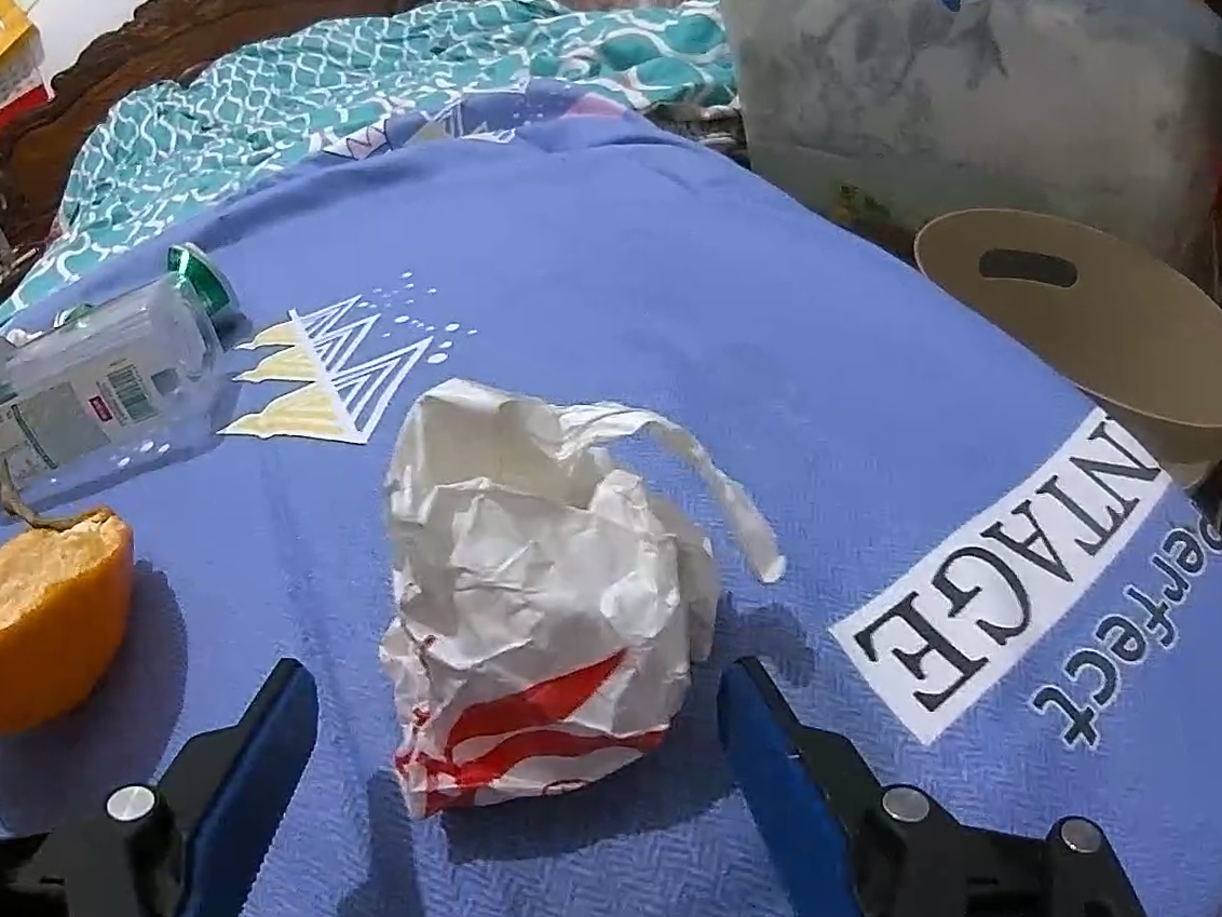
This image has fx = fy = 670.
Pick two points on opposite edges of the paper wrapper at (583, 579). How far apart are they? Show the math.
Actual size ≈ 6.5 cm
Edge pixels: (576, 787), (589, 405)
Size in the image = √((589 − 576)² + (787 − 405)²) = 382 px
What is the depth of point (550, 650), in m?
0.097
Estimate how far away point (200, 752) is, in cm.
8.3
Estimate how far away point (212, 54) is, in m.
1.670
